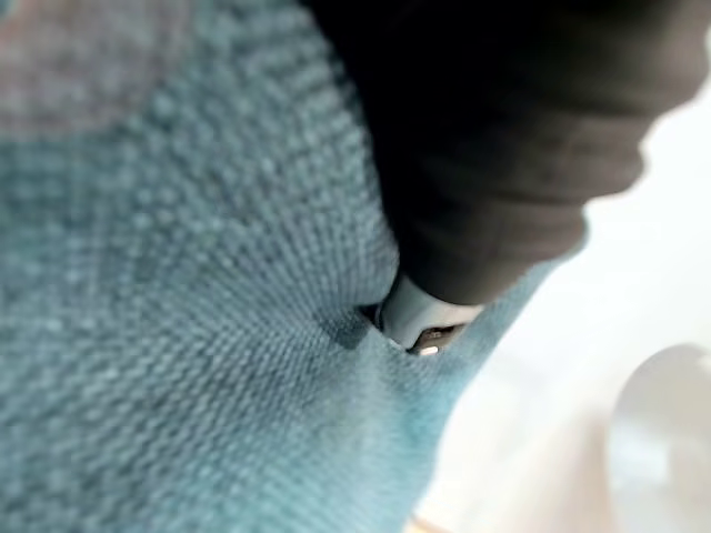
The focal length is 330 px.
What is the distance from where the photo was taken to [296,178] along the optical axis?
0.208ft

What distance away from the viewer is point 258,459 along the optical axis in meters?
0.075

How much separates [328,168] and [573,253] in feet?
0.170

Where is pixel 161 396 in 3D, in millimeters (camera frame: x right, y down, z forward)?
(-38, 23, 62)

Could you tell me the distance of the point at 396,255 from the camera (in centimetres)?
8.4

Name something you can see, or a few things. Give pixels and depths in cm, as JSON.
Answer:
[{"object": "blue weave", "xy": [168, 334], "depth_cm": 6.3}]

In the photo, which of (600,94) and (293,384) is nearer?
(600,94)

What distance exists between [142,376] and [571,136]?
8.2 centimetres

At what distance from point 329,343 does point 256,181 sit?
0.048 m

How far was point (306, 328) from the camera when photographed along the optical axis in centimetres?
8.4

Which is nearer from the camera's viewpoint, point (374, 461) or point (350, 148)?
point (350, 148)

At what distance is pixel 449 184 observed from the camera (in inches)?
2.41

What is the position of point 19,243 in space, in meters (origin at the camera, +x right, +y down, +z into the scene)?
(-0.050, -0.004, 0.048)

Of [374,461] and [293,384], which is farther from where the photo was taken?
[374,461]

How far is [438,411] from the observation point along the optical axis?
0.122 metres

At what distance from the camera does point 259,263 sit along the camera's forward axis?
0.223ft

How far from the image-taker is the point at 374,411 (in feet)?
0.336

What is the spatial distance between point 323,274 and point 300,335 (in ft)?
0.057
